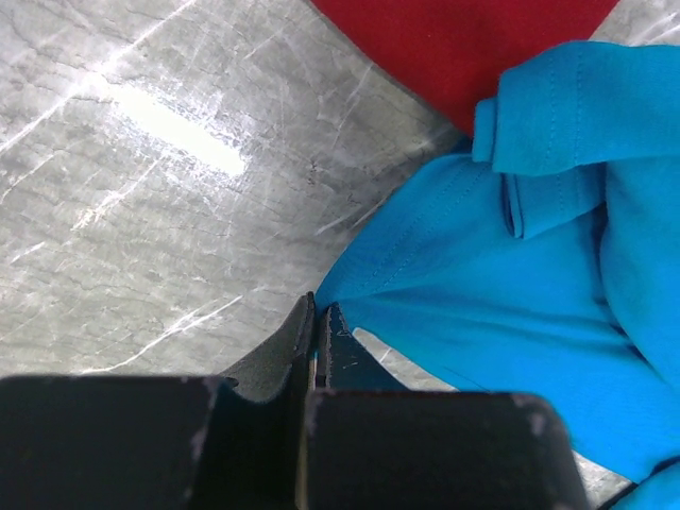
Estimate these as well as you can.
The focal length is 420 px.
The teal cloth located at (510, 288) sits 20.0 centimetres from the camera.
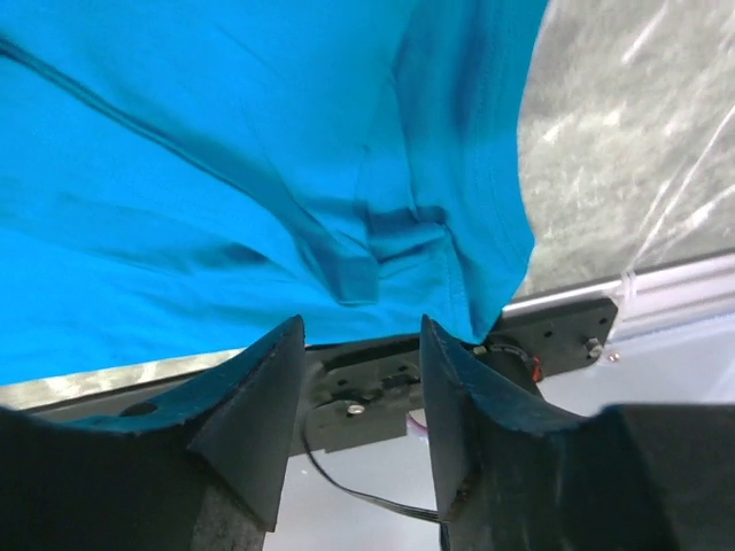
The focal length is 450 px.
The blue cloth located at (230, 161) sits 18.4 centimetres from the camera.
